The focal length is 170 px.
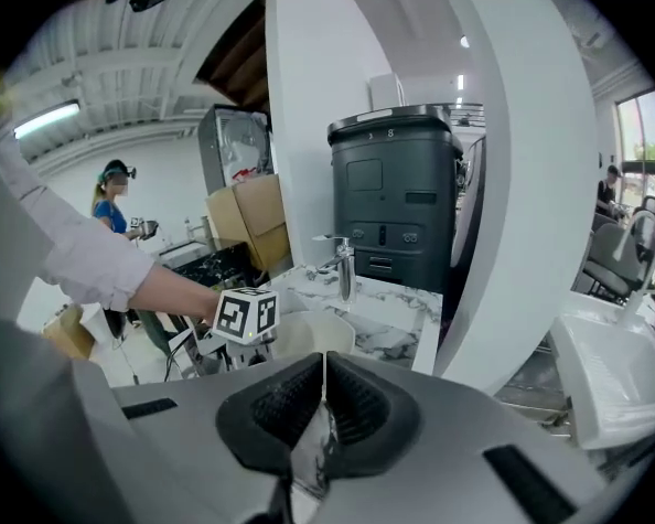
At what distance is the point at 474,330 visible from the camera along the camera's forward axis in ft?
1.053

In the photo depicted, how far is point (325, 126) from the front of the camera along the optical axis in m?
0.887

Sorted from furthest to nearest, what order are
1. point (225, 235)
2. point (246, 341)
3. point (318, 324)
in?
point (225, 235), point (318, 324), point (246, 341)

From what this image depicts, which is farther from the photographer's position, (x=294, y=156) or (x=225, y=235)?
(x=225, y=235)

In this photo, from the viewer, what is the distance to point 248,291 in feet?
0.786

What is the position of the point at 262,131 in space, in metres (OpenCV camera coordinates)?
(-0.675, -1.395, 1.464)

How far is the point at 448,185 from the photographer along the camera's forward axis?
0.534m

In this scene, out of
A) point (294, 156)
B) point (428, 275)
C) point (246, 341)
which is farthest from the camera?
point (294, 156)

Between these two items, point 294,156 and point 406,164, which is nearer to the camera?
point 406,164

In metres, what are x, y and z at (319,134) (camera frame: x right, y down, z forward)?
(-0.045, -0.758, 0.856)

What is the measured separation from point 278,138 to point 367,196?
1.805 ft

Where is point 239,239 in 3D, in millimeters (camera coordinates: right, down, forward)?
(-503, -130, 890)

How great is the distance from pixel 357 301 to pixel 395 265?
37.7cm

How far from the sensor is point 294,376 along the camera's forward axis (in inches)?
2.83

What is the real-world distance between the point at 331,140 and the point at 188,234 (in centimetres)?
137.2

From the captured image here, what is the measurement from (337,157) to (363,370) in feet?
2.716

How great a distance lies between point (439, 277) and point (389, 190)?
441 millimetres

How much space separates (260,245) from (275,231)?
4.45 inches

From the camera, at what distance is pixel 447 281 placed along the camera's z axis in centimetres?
71.4

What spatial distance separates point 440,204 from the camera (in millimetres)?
558

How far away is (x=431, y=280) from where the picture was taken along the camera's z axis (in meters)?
0.679

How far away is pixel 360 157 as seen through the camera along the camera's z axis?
636 millimetres

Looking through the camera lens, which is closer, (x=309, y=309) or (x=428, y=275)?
(x=309, y=309)
